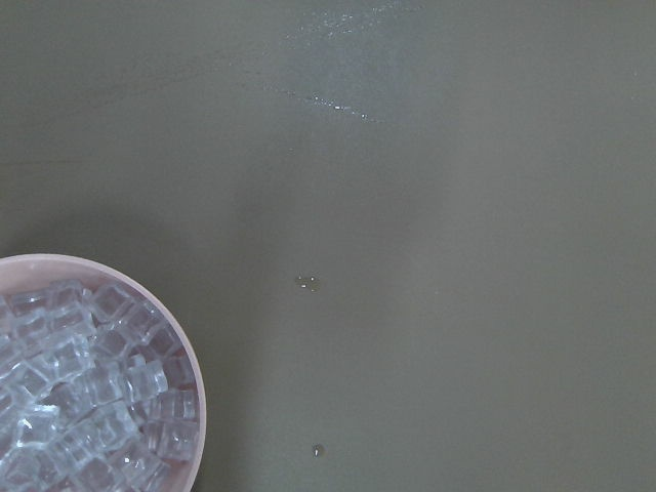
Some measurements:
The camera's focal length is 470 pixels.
- How far from pixel (x=616, y=221) is pixel (x=299, y=191)?
a: 0.099 m
b: 0.282 m
c: 0.168 m
d: 0.059 m
- b
- Less than 0.29 m between the lens and pixel (x=451, y=334)?
a: No
b: Yes
- a
- What's the length of the vector from pixel (x=331, y=312) to pixel (x=347, y=196)?
a: 0.062 m
b: 0.039 m
c: 0.099 m
- c
